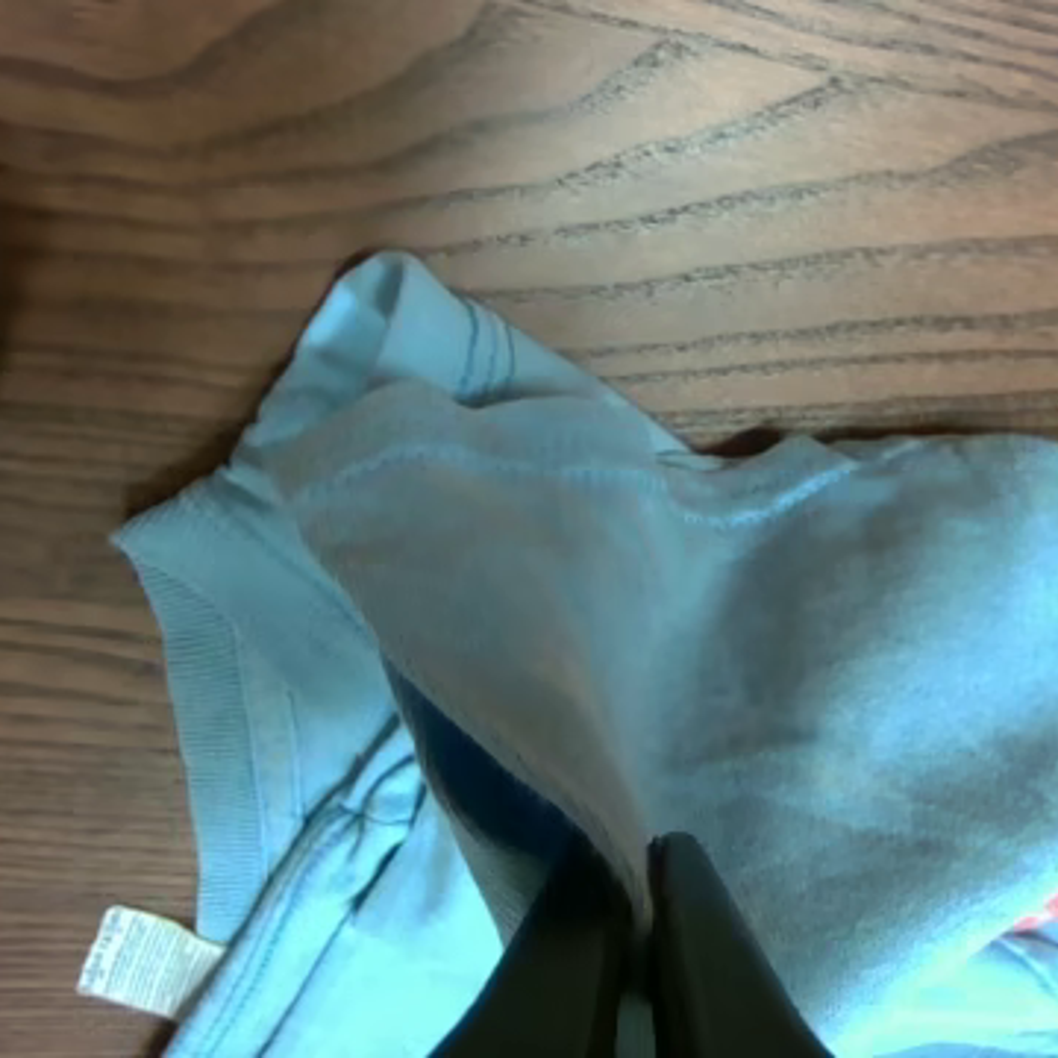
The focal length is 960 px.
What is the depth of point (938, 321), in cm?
20.0
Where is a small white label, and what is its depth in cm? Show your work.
Position in the image: (151, 959)
Opposite edges: (93, 946), (204, 983)
Apparent span = sqrt((204 - 93)^2 + (983 - 946)^2) = 117 px
True span ≈ 2.6 cm
Distance from the camera = focal length * true span / apparent span = 960 * 2.6 / 117 = 21.3 cm
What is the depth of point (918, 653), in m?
0.202
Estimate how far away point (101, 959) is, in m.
0.218
